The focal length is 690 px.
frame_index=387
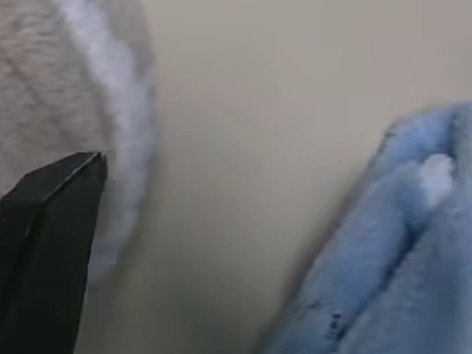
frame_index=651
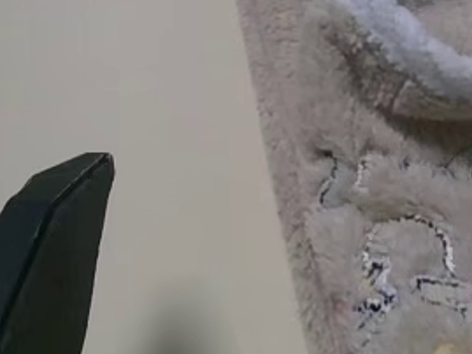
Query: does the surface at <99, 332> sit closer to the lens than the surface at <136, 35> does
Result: Yep.
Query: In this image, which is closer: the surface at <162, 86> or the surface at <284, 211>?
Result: The surface at <284, 211>.
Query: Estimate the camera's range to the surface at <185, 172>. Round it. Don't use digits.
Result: Nineteen centimetres.
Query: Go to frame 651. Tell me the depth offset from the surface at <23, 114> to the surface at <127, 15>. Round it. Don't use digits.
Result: Three centimetres.
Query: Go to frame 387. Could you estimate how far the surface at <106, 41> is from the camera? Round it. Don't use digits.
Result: Nineteen centimetres.
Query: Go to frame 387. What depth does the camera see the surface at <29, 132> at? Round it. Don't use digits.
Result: Seventeen centimetres.
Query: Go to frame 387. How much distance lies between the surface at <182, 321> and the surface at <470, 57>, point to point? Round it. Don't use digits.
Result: Fifteen centimetres.
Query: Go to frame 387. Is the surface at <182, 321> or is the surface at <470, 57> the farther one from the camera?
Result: The surface at <470, 57>.
